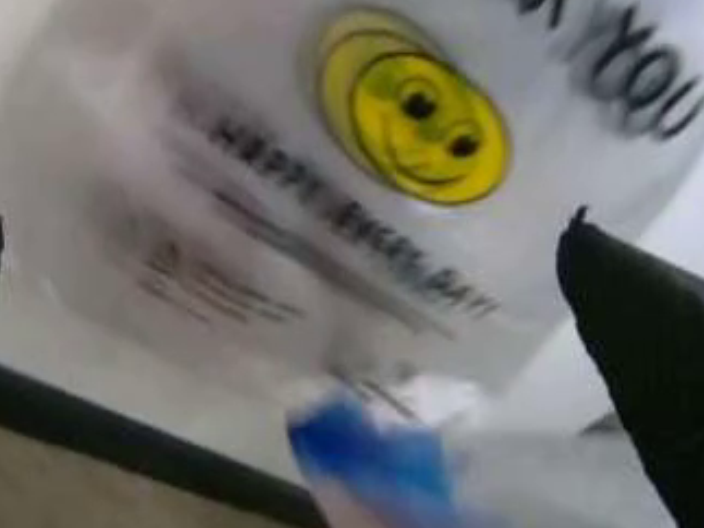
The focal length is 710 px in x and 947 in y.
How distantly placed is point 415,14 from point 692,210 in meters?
0.322

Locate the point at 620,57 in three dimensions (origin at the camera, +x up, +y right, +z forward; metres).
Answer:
(0.081, 0.136, 0.396)

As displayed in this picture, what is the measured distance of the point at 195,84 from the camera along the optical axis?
0.333 meters

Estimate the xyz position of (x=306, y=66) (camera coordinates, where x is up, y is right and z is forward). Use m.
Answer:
(0.073, -0.023, 0.351)

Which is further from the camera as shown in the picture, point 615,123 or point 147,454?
point 147,454

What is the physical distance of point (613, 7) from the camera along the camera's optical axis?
37.7cm

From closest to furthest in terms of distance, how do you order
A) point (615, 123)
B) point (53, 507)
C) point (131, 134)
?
point (131, 134)
point (615, 123)
point (53, 507)

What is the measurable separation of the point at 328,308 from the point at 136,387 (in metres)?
0.198

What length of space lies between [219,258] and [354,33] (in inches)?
4.59

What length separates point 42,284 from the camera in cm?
35.8

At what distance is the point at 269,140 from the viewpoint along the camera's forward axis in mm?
366

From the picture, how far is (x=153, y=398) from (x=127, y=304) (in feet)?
0.633

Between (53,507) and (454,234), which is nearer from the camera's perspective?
(454,234)

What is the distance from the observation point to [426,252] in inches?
17.35

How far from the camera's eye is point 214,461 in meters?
0.647

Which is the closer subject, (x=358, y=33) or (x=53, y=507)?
(x=358, y=33)

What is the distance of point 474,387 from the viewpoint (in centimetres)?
51.1

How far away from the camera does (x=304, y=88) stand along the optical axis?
0.357 m

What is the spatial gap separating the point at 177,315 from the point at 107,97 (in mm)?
110

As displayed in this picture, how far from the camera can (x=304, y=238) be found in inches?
15.95

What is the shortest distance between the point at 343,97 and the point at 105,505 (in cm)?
36.9

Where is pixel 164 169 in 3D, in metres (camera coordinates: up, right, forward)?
(0.036, -0.095, 0.348)

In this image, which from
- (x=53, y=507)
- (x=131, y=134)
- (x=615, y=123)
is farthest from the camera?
(x=53, y=507)
